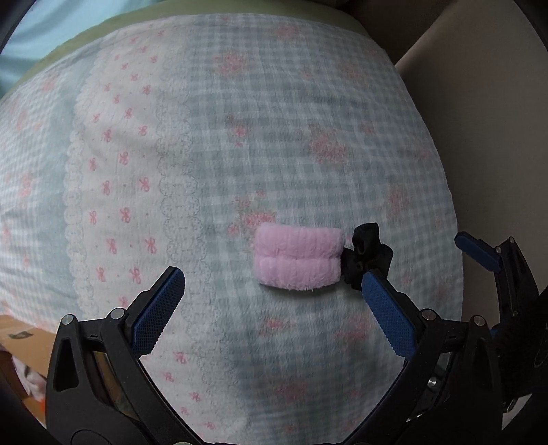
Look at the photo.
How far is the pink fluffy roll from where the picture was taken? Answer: Roughly 0.158 m
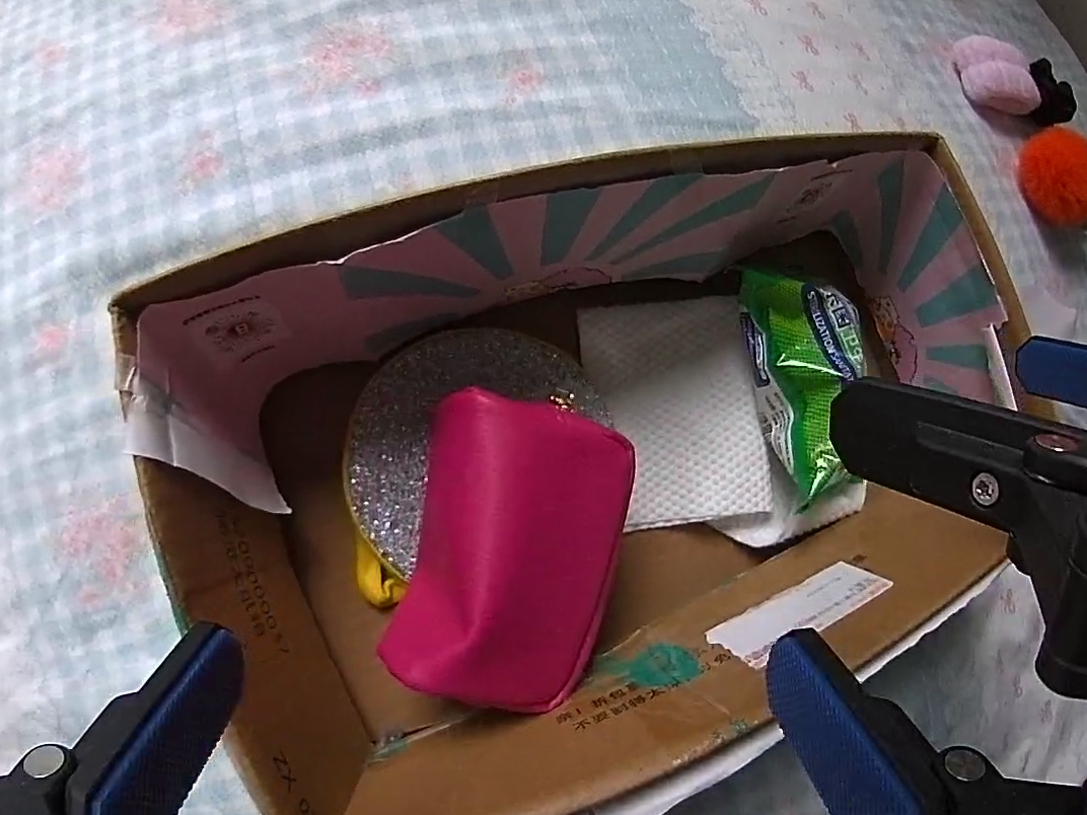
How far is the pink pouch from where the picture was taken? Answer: Roughly 0.185 m
